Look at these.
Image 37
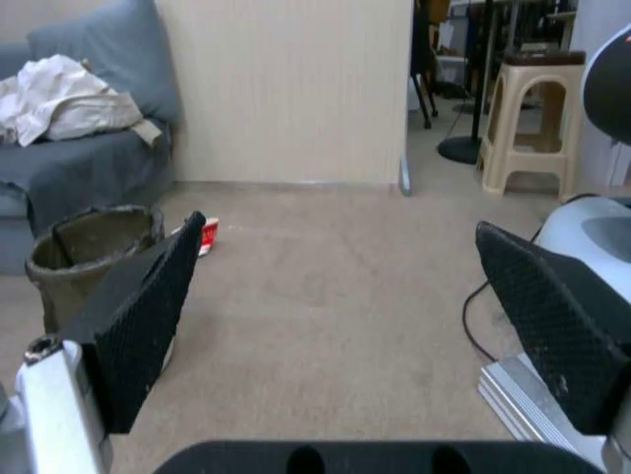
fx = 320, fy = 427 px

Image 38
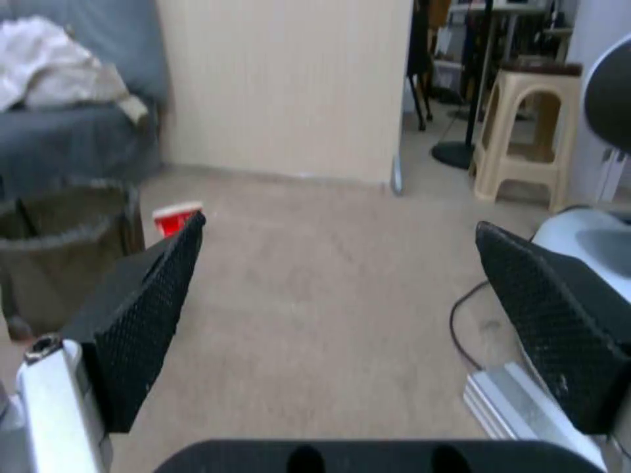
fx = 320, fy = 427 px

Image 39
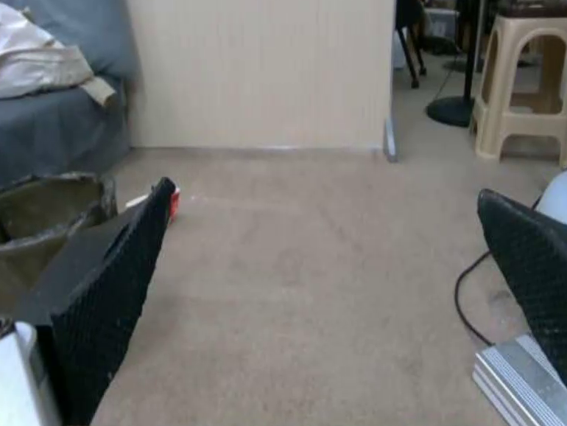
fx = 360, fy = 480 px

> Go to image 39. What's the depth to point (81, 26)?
1.42 m
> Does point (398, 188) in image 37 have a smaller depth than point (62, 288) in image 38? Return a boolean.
false
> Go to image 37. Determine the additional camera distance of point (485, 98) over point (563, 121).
1.51 m
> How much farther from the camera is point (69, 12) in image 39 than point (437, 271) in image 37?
0.42 m
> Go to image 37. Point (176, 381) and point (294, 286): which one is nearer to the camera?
point (176, 381)
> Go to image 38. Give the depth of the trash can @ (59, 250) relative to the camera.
0.52 m
